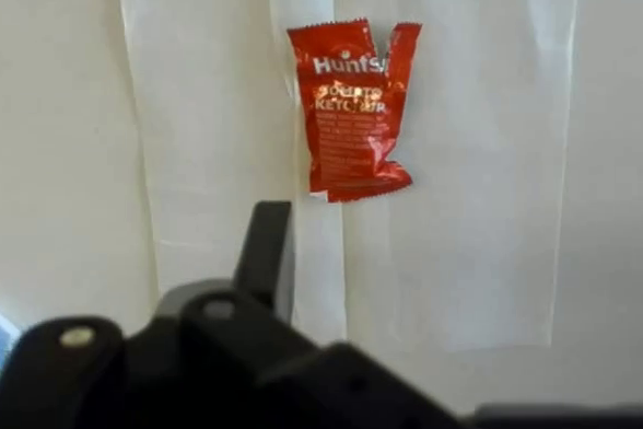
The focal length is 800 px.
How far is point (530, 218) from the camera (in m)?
0.304
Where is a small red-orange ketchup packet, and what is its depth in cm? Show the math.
Pixel: (353, 109)
Edges: (352, 19), (376, 196)
Apparent size = sqrt((376 - 352)^2 + (196 - 19)^2) = 179 px
Real size ≈ 6.7 cm
Distance from the camera = focal length * real size / apparent size = 800 * 6.7 / 179 = 29.9 cm
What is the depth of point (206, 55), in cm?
28.1
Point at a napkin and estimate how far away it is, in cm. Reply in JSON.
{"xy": [463, 0], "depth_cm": 27.0}
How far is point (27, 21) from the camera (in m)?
0.278
